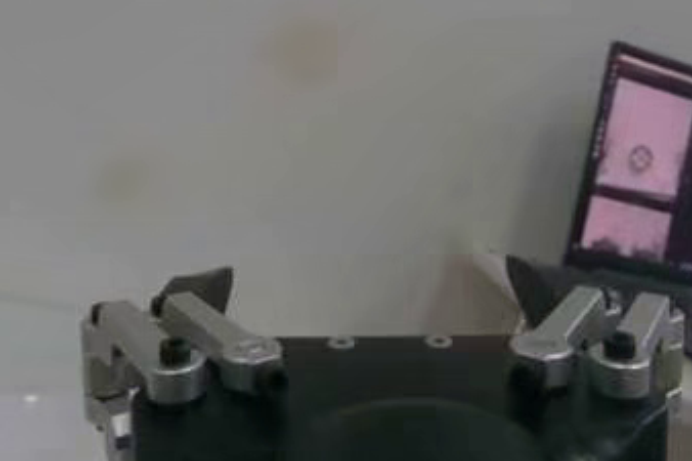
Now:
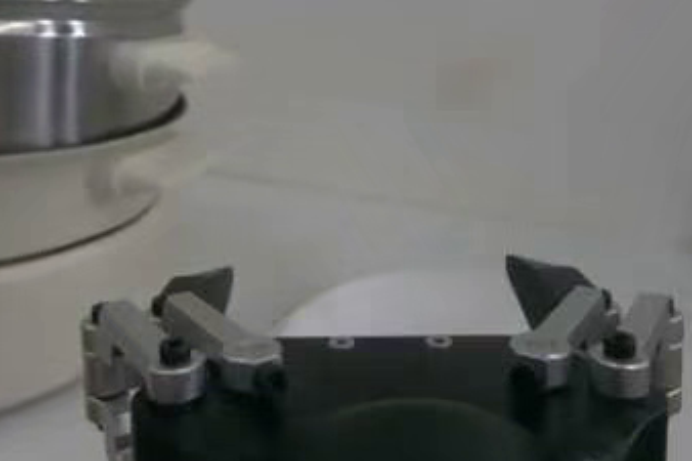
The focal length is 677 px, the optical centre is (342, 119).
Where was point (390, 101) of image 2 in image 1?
[37, 191]
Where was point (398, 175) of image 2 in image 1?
[39, 272]
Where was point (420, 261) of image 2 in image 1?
[29, 377]
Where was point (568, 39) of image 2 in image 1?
[229, 145]
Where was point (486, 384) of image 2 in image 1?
on the gripper
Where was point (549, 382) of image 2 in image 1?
on the gripper
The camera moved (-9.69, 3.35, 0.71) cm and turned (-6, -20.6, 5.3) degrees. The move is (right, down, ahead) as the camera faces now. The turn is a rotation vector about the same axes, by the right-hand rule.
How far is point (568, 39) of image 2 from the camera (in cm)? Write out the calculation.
Same point in image 1: (229, 145)
Lens distortion: small
With the camera's turn undone = (229, 145) rotated by (6, 20.6, -5.3) degrees = (475, 72)
Disparity in x = 475 - 568 = -93 px
Pixels from centre = 475 - 342 = 133 px
Depth = (focal length × move right - pixels from centre × move ahead) / disparity = (677 × (-9.69) - 133 × 0.71) / (-93) = (-6560.13 - 94.43) / (-93) = -6654.56 / (-93) = 71.6 cm
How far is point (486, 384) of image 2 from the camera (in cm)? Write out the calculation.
Same point in image 1: it moves with the camera, so can't triangulate
Depth ≈ 15.2 cm
